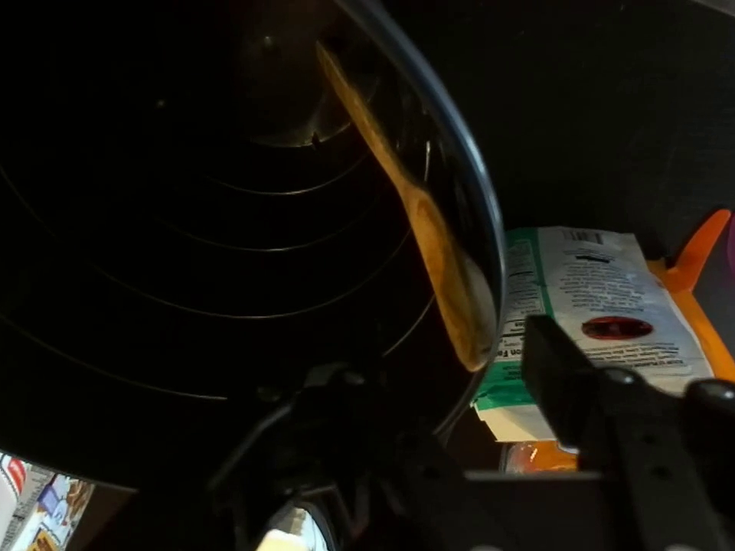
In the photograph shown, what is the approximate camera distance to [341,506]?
0.384 ft

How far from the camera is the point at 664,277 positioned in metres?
0.475

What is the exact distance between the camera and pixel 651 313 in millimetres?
387

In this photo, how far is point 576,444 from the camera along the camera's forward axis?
95mm

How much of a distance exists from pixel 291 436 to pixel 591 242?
0.406m

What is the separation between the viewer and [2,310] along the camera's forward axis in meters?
0.307

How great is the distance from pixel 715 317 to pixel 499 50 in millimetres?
323

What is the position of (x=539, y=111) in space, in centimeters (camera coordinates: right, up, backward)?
(12.6, 12.1, -41.7)

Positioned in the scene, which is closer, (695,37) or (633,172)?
(695,37)

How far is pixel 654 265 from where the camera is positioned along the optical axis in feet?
1.590

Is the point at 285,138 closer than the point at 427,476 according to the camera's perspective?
No

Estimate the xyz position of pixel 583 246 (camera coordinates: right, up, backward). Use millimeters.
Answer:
(170, 23, -449)

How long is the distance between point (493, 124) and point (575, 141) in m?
0.063

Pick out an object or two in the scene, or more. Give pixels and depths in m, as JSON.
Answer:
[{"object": "wooden spoon", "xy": [439, 252], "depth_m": 0.176}]

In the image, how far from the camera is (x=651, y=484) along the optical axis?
8.3 cm

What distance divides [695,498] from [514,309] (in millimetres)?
330

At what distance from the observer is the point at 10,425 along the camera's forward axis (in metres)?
0.283

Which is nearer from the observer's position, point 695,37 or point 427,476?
point 427,476
